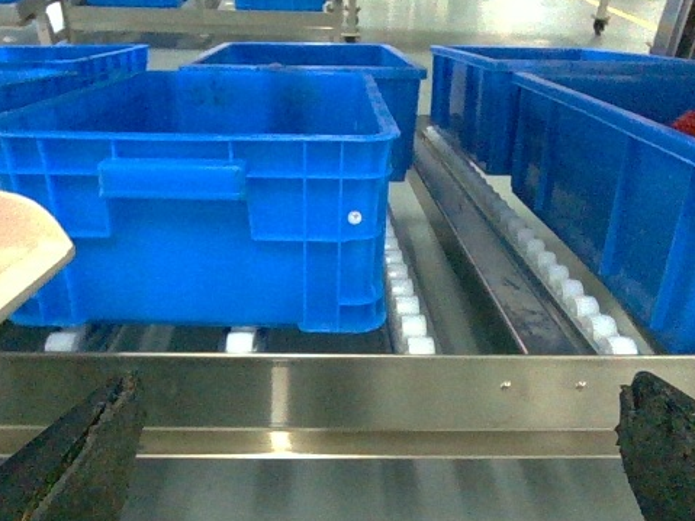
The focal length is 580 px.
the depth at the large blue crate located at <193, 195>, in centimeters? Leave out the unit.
40.0

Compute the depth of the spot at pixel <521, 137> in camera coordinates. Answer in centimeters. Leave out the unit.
81.9

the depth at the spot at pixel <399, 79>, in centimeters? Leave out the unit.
82.8

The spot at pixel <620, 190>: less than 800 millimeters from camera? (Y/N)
Y

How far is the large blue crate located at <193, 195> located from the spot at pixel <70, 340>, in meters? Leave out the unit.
0.169

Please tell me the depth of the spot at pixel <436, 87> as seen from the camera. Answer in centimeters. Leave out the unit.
121.3

